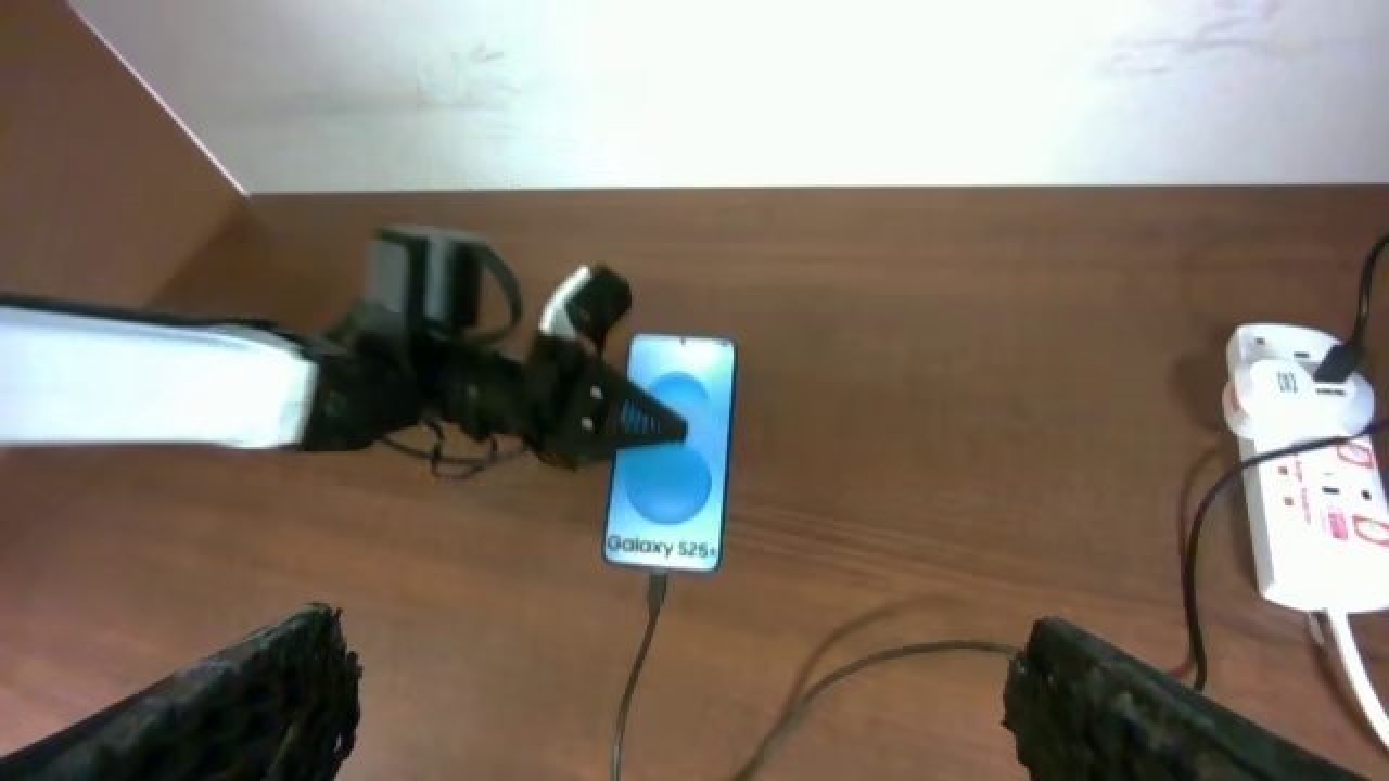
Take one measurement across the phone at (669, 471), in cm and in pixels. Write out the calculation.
True size: about 15.9 cm
Opposite edges: (661, 569), (680, 338)
Apparent size = sqrt((680 - 661)^2 + (569 - 338)^2) = 232 px
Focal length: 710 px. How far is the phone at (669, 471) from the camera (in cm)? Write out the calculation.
Distance = focal length * true size / apparent size = 710 * 15.9 / 232 = 48.7 cm
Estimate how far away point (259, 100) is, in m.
0.879
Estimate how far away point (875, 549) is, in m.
0.499
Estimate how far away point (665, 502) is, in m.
0.463
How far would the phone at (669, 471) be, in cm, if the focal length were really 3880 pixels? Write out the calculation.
Distance = focal length * true size / apparent size = 3880 * 15.9 / 232 = 265.9 cm
